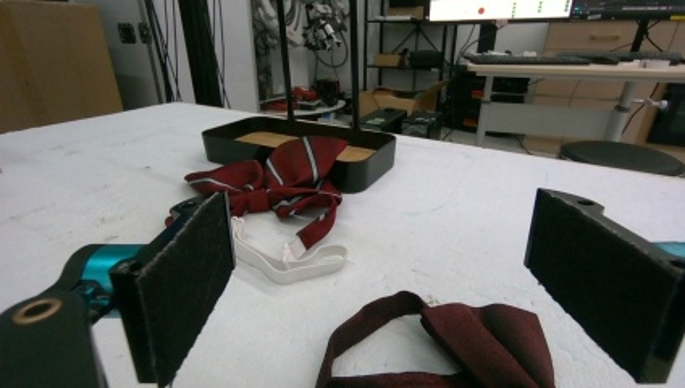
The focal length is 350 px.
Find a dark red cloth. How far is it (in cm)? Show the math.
Pixel: (491, 335)
Edge pixels: (330, 339), (545, 339)
Span in pixels = 545 − 330 = 215 px
Actual span ≈ 8.9 cm
Distance from the camera = focal length × actual span / span in pixels = 350 × 8.9 / 215 = 14.5 cm
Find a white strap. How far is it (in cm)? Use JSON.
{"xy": [288, 270], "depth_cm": 20.5}
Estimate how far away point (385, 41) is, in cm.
324.1
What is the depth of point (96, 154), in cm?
41.2
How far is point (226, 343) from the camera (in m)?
0.16
